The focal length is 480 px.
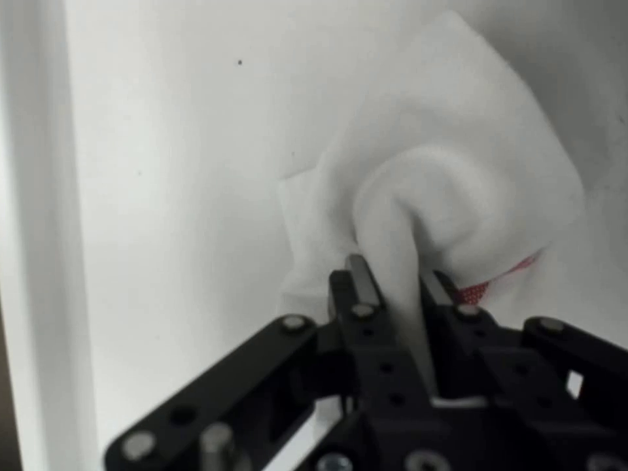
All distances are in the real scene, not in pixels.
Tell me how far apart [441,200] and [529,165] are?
1.06 inches

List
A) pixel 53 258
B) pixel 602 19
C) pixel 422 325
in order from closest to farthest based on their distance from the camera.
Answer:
pixel 422 325 < pixel 602 19 < pixel 53 258

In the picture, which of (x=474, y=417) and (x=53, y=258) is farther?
(x=53, y=258)

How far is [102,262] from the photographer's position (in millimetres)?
217

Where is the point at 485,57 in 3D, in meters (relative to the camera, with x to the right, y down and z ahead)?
(0.050, -0.052, 0.142)

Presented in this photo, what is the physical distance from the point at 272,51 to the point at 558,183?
11.3 cm

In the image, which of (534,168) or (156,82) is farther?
(156,82)

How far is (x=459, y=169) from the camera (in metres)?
0.149

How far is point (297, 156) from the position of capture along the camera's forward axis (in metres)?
0.199

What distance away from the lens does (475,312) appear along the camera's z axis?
0.429 ft

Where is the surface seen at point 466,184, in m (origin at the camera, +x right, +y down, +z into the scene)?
(0.047, -0.016, 0.150)

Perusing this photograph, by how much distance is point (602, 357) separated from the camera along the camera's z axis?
0.114 m

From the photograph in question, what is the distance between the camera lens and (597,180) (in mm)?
194

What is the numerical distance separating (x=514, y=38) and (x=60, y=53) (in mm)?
178

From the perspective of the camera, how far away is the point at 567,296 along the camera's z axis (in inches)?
8.19

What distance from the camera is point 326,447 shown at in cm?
8.7

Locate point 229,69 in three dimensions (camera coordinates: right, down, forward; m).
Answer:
(-0.034, -0.066, 0.190)

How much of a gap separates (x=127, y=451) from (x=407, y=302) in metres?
0.086

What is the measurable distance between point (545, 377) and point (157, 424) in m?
0.076

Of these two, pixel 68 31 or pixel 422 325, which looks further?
pixel 68 31

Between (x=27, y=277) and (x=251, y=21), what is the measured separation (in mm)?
143

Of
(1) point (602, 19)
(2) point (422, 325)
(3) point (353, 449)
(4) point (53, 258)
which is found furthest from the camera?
(4) point (53, 258)

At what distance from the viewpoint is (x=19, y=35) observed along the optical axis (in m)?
0.181
